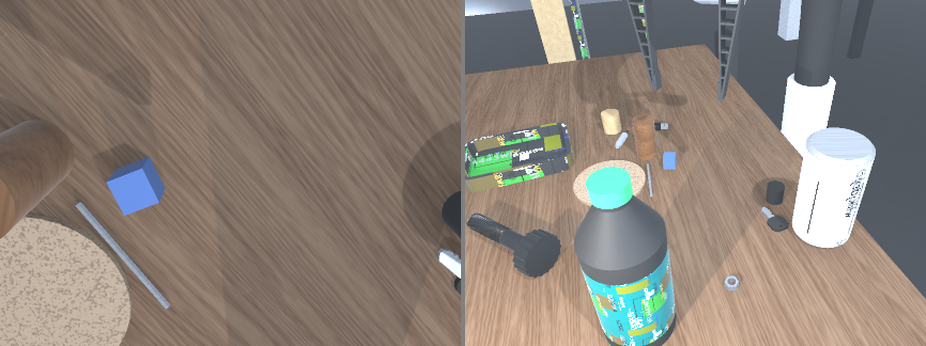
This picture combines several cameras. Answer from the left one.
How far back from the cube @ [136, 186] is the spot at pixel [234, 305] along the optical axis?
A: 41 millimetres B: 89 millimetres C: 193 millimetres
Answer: A
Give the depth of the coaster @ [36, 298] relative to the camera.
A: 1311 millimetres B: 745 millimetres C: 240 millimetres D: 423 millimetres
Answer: C
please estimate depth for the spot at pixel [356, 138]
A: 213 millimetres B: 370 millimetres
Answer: A
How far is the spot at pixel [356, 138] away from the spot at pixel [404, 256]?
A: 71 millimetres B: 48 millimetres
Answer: A
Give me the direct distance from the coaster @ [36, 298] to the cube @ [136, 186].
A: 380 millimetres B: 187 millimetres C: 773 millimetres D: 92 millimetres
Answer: D
